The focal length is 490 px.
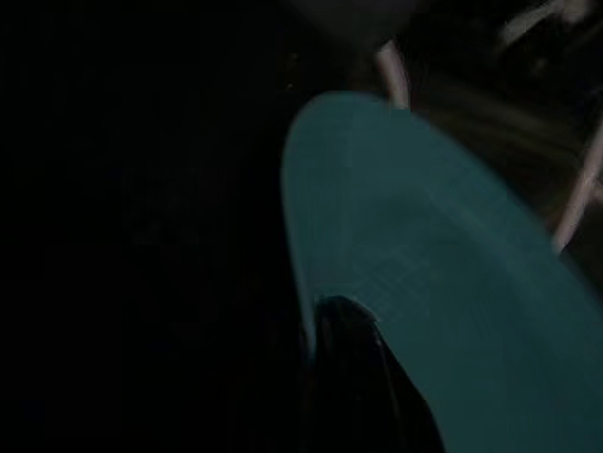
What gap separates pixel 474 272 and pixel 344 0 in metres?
0.171

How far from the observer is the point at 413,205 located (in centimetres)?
18.3

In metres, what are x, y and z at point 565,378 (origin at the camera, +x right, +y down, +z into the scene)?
(0.103, 0.059, 0.196)

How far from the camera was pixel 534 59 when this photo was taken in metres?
0.465

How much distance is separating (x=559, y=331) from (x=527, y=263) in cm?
3.0

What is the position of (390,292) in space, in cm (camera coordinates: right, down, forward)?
(2.7, 2.0, 15.4)

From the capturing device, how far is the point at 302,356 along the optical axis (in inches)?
3.23

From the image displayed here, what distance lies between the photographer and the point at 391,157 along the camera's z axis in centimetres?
17.7

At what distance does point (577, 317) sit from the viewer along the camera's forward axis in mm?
210

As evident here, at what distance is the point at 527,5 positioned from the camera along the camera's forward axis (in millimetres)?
457

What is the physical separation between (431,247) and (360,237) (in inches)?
1.69

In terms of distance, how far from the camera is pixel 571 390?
194mm

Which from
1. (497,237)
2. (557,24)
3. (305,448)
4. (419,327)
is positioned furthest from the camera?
(557,24)

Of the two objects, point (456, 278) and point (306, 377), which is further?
point (456, 278)

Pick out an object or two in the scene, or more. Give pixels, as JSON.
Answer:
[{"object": "plate", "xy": [456, 334]}]

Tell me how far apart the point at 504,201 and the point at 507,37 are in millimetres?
302

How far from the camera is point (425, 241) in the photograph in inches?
7.13
